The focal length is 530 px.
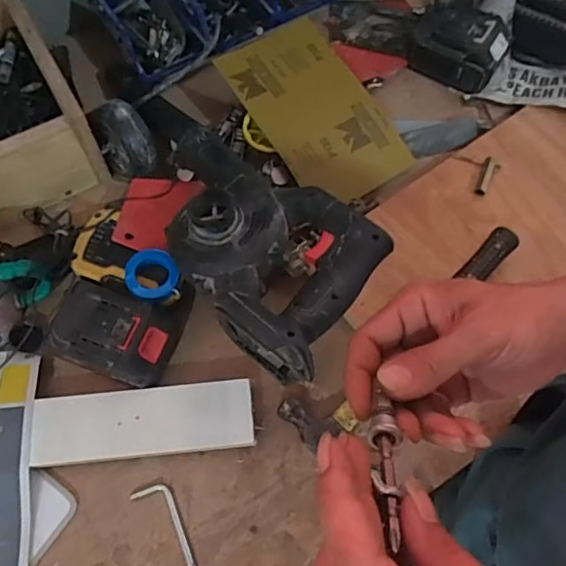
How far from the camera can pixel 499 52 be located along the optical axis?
0.658m

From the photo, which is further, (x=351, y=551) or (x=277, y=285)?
(x=277, y=285)

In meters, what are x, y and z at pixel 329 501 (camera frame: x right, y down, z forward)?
(0.019, 0.089, 0.218)

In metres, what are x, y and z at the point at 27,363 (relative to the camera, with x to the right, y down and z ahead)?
(-0.250, 0.079, 0.520)

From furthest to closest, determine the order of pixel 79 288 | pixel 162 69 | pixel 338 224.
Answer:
pixel 162 69 > pixel 79 288 > pixel 338 224

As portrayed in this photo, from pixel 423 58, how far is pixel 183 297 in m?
0.434

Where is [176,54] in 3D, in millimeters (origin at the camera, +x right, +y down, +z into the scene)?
(-133, -284, 664)

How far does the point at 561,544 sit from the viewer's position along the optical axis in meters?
0.324

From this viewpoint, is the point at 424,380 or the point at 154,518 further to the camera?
the point at 154,518

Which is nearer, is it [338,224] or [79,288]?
[338,224]

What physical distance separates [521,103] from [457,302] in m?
0.469

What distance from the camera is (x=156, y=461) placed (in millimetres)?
503

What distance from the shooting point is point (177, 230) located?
0.487m

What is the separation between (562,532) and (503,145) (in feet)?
1.484

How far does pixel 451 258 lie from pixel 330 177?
0.163 meters

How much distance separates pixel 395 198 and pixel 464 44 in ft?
0.707

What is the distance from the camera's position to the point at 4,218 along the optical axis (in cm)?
59.0

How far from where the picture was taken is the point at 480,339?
29.4 cm

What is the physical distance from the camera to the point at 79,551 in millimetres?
473

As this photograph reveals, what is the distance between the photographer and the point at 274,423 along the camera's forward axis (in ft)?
1.714

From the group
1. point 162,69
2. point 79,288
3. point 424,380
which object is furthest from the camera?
point 162,69

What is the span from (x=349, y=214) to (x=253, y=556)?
0.317 meters

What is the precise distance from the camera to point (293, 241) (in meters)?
0.576
